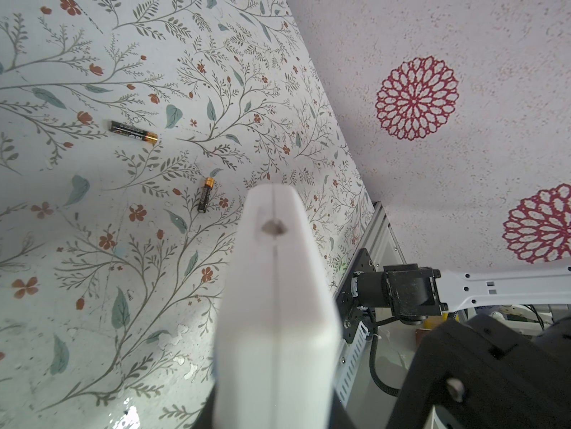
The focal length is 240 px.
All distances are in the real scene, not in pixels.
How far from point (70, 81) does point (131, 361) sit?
244mm

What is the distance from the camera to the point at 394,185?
693 millimetres

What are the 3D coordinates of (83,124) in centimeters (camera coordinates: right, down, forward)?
(-18.8, -7.8, 21.4)

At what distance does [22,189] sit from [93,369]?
143 mm

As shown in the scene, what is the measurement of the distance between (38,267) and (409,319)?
0.48 m

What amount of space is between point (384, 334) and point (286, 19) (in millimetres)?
706

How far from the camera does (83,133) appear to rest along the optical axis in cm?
21.3

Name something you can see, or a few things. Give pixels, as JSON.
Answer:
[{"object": "remote control", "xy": [274, 297]}]

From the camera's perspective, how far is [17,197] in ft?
0.57

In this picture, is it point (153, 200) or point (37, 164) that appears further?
point (153, 200)

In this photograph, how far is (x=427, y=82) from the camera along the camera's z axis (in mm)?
558

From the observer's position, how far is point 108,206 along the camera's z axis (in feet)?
0.71

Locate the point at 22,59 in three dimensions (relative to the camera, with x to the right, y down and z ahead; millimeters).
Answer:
(-222, -123, 191)

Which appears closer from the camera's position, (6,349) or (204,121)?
(6,349)

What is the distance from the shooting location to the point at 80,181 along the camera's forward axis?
0.670ft

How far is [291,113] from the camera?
47.9 cm

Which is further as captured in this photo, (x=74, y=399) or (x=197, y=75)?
(x=197, y=75)

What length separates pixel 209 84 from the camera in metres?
0.34
